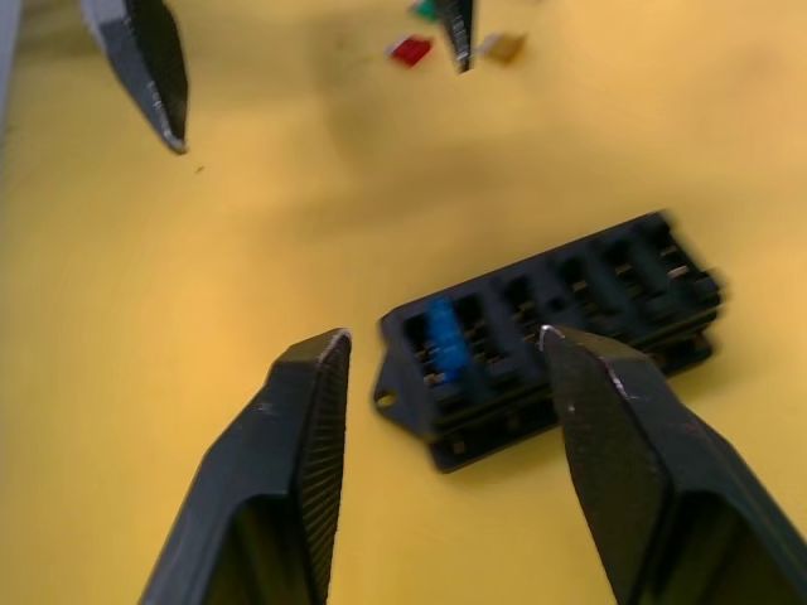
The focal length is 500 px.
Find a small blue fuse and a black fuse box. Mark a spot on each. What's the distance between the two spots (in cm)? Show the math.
Small blue fuse: pixel (452, 358), depth ≈ 12.7 cm
Black fuse box: pixel (626, 282), depth ≈ 14.2 cm
Difference in the image plane ≈ 5.5 cm
Depth difference = 14.2 − 12.7 = 1.5 cm
Total distance = √(difference in the image plane² + depth difference²) = √(5.5² + 1.5²) = 5.7 cm
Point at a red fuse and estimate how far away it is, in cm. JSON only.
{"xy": [407, 51], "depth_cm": 22.3}
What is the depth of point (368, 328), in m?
0.161
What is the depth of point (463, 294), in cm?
13.7
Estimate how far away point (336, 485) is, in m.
0.078
